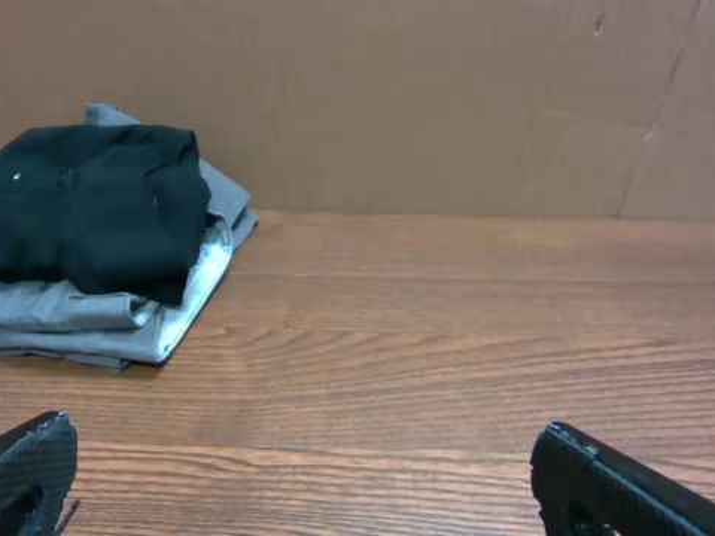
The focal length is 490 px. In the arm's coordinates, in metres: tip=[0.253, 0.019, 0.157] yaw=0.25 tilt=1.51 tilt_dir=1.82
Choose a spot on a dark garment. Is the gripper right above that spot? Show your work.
Dark garment: at (84, 210)
Where the gripper would land: below the image
Gap right in the image ≈ -0.173 m
Gap up in the image ≈ 0.283 m
Image right, in the arm's axes = (cos(yaw), sin(yaw)) = (cos(0.25), sin(0.25)) = (0.969, 0.247)
Image up, in the arm's axes = (-sin(yaw), cos(yaw)) = (-0.247, 0.969)
Move = gap right * image right + gap up * image up = -0.173 * (0.969, 0.247) + 0.283 * (-0.247, 0.969) = (-0.238, 0.231) m
New position = tip + move = (0.253, 0.019) + (-0.238, 0.231) = (0.015, 0.250) m
Length of the move = sqrt((-0.238)^2 + 0.231^2) = 0.332 m
Lined up (within 0.02 m)? 0.332 >= 0.02, so no
